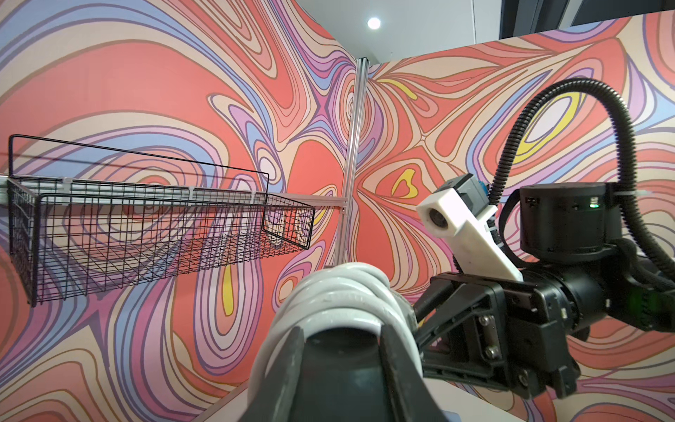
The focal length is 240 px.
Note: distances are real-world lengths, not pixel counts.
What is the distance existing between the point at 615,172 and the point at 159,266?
3.299 ft

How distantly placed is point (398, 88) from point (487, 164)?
0.383m

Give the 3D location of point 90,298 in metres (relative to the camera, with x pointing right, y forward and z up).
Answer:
(-0.383, 0.363, -0.131)

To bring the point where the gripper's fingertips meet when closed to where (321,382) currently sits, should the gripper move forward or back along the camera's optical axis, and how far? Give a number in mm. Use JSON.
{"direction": "back", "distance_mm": 25}

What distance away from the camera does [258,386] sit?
0.214ft

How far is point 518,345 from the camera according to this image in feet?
0.570

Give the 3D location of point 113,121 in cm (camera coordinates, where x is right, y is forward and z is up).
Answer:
(-34.8, 36.2, 12.5)

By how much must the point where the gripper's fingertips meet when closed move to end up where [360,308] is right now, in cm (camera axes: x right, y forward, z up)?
(0.9, 0.4, 1.1)

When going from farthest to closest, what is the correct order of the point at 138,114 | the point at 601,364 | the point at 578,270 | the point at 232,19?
the point at 601,364, the point at 232,19, the point at 138,114, the point at 578,270

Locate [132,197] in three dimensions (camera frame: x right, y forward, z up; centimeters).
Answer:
(-31.0, 35.2, 1.5)

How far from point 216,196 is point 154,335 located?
0.875 ft

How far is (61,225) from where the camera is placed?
1.069ft

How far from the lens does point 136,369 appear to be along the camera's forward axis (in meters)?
0.422

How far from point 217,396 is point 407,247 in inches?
25.70

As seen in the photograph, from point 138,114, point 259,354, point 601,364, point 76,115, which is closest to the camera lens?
point 259,354

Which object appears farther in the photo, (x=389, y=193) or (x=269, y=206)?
(x=389, y=193)

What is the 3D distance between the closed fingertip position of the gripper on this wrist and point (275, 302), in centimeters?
67.1

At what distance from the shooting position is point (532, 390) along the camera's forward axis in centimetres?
16.2

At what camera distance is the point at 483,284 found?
188 millimetres

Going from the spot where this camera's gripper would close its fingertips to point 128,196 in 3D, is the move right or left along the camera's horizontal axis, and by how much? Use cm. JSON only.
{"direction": "left", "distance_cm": 31.3}

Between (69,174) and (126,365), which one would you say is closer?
(69,174)

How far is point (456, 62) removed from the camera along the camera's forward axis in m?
0.723

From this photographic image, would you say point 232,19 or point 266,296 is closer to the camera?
point 232,19

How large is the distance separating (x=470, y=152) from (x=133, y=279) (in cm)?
85.2

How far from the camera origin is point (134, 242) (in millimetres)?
401

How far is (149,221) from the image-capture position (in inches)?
16.39

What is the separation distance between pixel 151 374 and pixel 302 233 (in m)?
0.450
